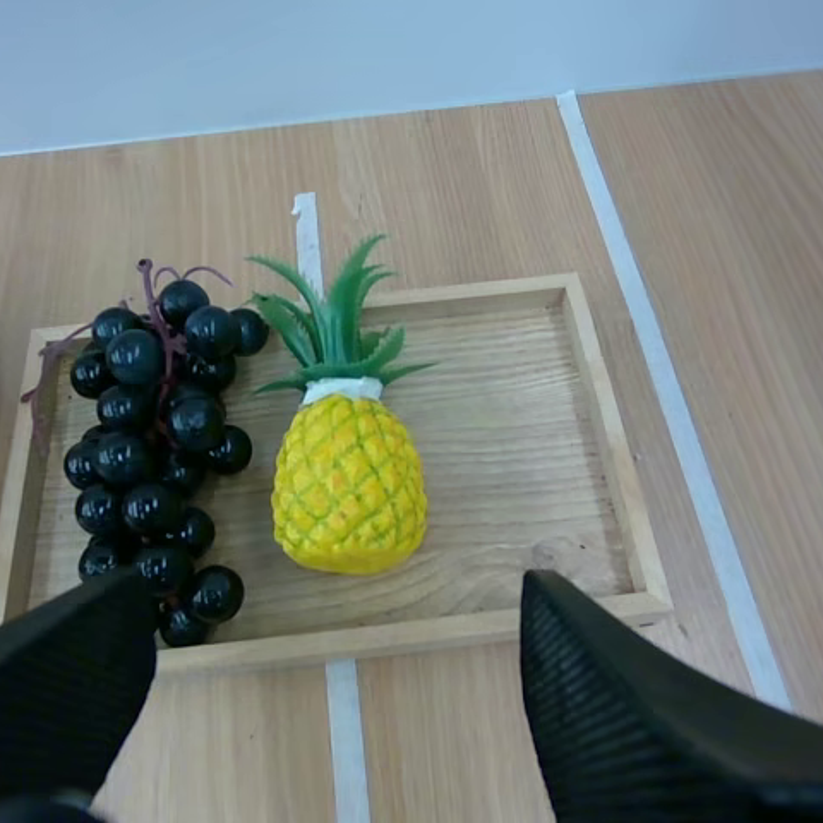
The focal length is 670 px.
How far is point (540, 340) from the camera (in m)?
0.320
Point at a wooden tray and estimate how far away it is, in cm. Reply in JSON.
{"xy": [515, 424], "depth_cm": 30.1}
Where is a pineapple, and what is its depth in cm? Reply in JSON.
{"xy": [347, 484], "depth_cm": 22.8}
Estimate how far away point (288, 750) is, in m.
0.252
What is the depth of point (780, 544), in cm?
28.3
